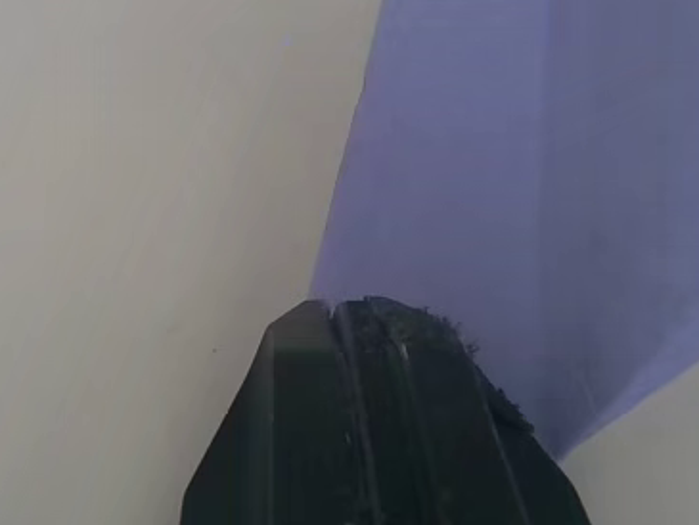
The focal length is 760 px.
For my depth test, please say which of the spot at pixel (592,380) and the spot at pixel (207,238) is the farther object.
spot at pixel (207,238)

checking depth order, the spot at pixel (288,464) or the spot at pixel (456,104) nearer the camera?
spot at pixel (288,464)

From this vantage point, how far off is the spot at pixel (48,349), in m? No need to be exact.
0.13

Please report the distance between the lens and the spot at pixel (514,432). Measure in m. No need to be exact.
0.07

